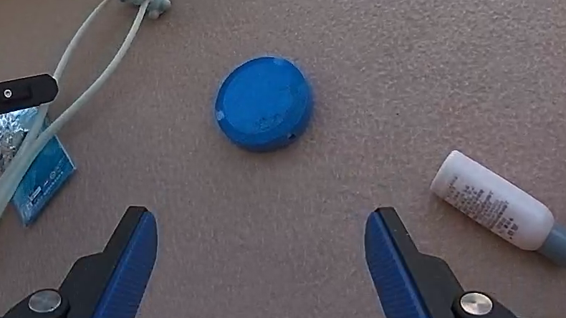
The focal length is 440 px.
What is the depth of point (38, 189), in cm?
26.2
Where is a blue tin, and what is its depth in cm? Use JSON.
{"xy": [264, 104], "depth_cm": 22.0}
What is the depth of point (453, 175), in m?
0.165
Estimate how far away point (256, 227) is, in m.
0.207
